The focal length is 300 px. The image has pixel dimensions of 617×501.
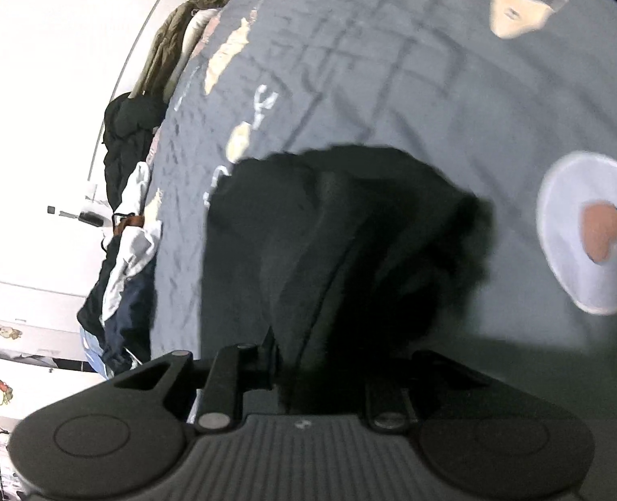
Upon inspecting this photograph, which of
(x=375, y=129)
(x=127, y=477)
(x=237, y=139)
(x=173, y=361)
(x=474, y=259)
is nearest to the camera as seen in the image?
(x=127, y=477)

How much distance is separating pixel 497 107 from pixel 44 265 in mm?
2587

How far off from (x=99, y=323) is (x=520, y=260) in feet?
2.650

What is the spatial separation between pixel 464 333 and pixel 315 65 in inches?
10.86

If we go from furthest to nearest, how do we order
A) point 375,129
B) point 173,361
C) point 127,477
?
point 375,129 > point 173,361 > point 127,477

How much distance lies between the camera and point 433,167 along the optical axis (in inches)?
5.95

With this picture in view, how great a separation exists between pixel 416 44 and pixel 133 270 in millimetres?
658

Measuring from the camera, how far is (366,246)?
10.3cm

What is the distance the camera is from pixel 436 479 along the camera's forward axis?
0.122 ft

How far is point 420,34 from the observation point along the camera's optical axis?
16.5 centimetres

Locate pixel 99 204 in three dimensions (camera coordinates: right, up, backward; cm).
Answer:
(-136.4, 31.6, -159.9)

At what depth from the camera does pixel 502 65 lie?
0.388ft

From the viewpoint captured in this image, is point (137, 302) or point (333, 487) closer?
point (333, 487)

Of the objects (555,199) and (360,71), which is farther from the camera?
(360,71)

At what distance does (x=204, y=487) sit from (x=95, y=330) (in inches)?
30.42

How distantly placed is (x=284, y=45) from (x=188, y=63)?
0.905 metres

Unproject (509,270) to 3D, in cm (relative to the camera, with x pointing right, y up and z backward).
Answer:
(9.0, -0.8, -11.2)

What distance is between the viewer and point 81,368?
1397mm

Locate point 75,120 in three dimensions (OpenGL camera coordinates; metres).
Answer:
(-1.278, 0.738, -1.162)

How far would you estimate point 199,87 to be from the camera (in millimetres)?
672

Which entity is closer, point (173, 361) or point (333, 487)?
point (333, 487)

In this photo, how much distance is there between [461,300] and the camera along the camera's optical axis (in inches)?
5.03

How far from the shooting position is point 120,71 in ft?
3.662
